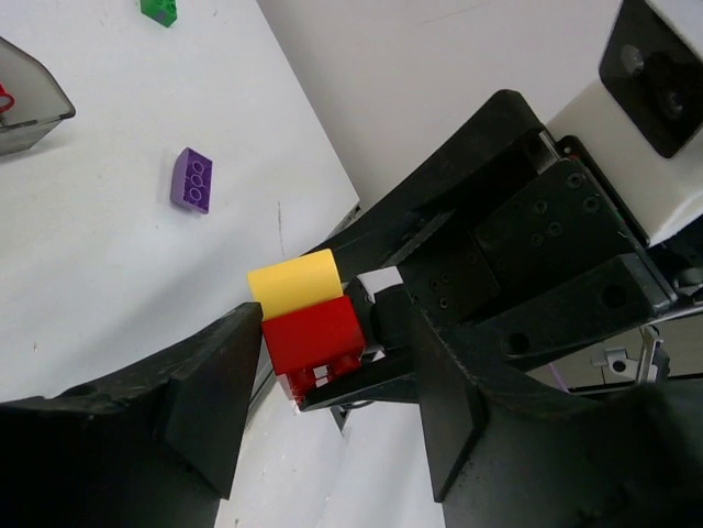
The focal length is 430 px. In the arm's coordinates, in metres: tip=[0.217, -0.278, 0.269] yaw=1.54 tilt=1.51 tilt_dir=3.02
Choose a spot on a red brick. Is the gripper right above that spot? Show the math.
Red brick: pixel (313, 336)
Going straight down, the gripper lands at: (333, 316)
Gap right in the picture ~ -0.005 m
Gap up in the picture ~ -0.008 m
Picture right, in the arm's axes = (cos(yaw), sin(yaw)) = (cos(1.54), sin(1.54)) = (0.031, 1.000)
Picture up, in the arm's axes = (-sin(yaw), cos(yaw)) = (-1.000, 0.031)
Move = gap right * picture right + gap up * picture up = -0.005 * (0.031, 1.000) + (-0.008) * (-1.000, 0.031) = (0.008, -0.005) m
New position = tip + move = (0.217, -0.278) + (0.008, -0.005) = (0.225, -0.283) m
Length of the move = sqrt(0.008**2 + (-0.005)**2) = 0.009 m
Lined up (within 0.02 m)? 0.009 < 0.02, so yes
